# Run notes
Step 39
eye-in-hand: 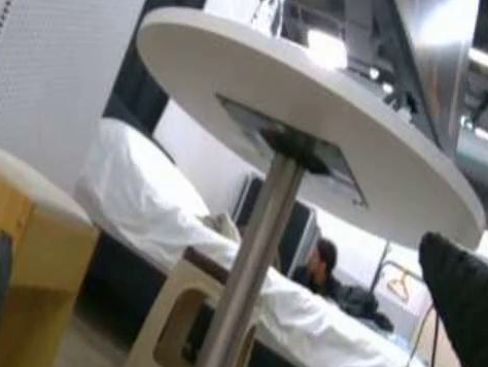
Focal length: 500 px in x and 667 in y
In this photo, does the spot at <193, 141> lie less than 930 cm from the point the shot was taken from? yes
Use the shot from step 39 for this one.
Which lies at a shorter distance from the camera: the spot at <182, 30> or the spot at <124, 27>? the spot at <182, 30>
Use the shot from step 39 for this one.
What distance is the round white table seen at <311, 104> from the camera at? approximately 85 cm
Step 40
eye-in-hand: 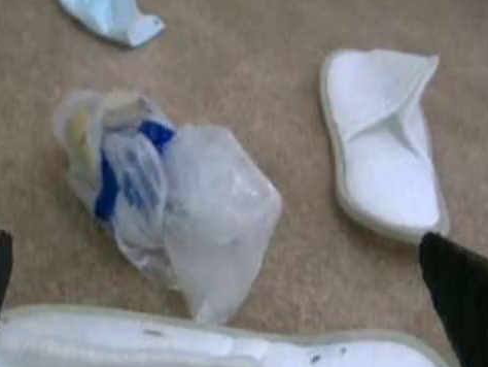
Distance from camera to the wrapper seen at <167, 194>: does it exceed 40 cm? no
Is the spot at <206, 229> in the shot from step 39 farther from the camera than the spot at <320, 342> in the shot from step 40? yes
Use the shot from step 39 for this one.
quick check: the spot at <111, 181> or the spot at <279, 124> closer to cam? the spot at <279, 124>
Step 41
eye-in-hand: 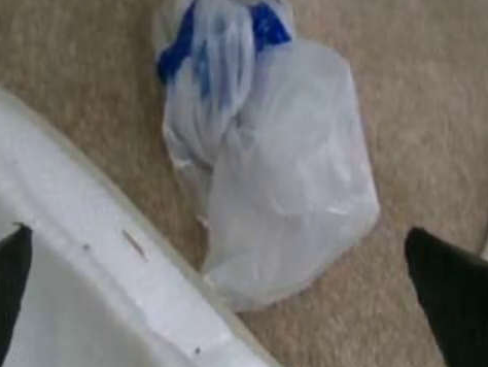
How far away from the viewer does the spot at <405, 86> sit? approximately 41 cm
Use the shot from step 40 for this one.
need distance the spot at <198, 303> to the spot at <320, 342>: approximately 7 cm
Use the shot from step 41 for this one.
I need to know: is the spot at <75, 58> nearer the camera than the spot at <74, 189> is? no
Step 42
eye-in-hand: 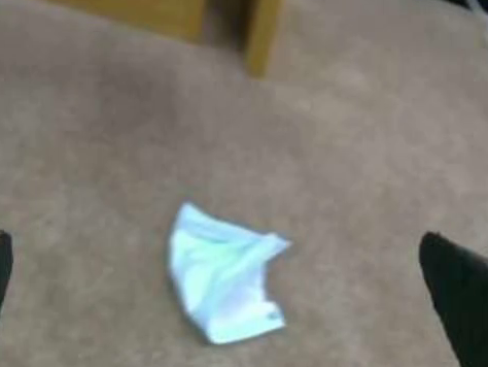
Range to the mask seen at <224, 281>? approximately 40 cm
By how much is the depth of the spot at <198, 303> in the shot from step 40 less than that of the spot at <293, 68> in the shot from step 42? 52 cm
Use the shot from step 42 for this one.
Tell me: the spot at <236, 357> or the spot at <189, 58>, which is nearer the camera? the spot at <236, 357>
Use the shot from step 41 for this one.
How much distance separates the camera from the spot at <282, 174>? approximately 20 cm
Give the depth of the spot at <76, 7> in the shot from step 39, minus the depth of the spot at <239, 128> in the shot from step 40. 90 cm
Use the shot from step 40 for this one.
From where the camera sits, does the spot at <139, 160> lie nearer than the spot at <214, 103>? yes
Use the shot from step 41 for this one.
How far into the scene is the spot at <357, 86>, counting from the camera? approximately 37 cm
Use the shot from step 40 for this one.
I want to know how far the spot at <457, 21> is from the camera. approximately 93 cm
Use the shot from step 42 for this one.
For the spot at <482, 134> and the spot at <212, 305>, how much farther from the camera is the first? approximately 48 cm
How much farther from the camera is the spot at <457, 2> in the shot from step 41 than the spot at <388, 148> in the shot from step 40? 9 cm
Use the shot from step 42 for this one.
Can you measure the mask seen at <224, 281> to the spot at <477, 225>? approximately 39 cm
